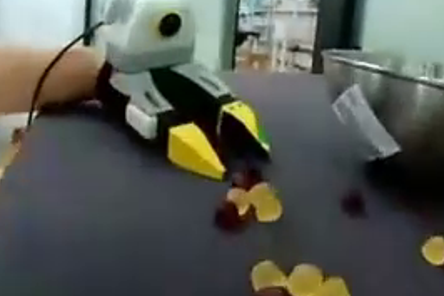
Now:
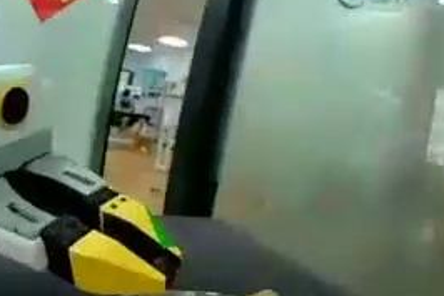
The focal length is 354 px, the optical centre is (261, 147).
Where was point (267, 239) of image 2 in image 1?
hidden
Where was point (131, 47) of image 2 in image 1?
out of view
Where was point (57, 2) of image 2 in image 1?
out of view
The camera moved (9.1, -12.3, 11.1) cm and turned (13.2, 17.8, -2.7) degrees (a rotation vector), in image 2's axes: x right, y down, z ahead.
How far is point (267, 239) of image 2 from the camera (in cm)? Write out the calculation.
In image 1: hidden, so can't triangulate
Depth by eye: about 72.9 cm
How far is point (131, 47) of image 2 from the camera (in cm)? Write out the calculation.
In image 1: out of view, so can't triangulate
Depth by eye: about 164.4 cm
